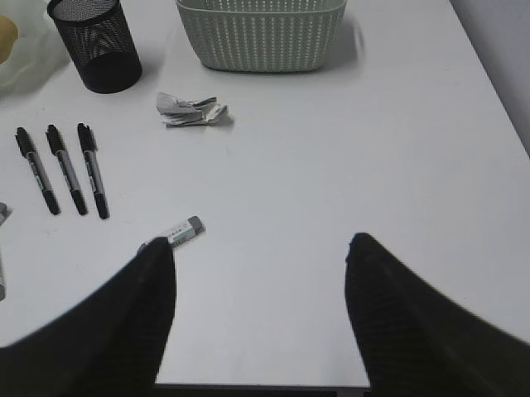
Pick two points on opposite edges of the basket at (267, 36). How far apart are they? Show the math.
Physical size ≈ 17.3 cm
Opposite edges: (188, 36), (334, 36)
Size in pixels = 334 - 188 = 146 px
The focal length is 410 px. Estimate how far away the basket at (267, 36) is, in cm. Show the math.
Distance = focal length × physical size / size in pixels = 410 × 17.3 / 146 = 48.6 cm
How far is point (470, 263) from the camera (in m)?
0.36
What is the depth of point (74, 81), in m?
0.52
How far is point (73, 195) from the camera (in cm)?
40.5
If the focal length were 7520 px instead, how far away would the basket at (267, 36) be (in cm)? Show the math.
Distance = focal length × physical size / size in pixels = 7520 × 17.3 / 146 = 891.1 cm
